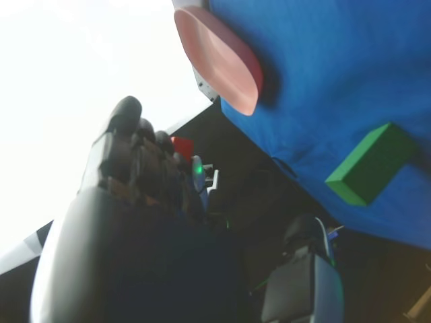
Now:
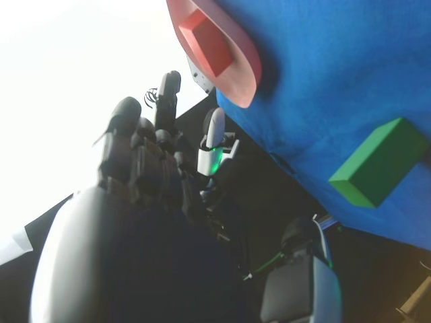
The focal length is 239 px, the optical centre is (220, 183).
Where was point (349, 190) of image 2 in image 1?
[343, 190]
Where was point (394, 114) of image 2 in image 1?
[385, 120]
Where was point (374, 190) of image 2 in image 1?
[366, 188]
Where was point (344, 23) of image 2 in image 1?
[335, 38]
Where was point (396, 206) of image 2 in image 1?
[392, 207]
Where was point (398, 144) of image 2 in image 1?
[388, 146]
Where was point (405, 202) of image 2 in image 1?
[401, 203]
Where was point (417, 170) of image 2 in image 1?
[408, 172]
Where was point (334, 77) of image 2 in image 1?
[329, 85]
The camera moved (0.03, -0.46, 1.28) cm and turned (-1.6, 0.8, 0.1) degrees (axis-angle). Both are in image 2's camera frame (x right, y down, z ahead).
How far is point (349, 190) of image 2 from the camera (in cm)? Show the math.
Match in image 1: (343, 190)
Lens distortion: too large to triangulate
Estimated depth ≈ 14.2 cm
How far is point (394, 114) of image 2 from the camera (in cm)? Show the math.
Match in image 1: (385, 120)
Lens distortion: too large to triangulate
Estimated depth ≈ 14.2 cm
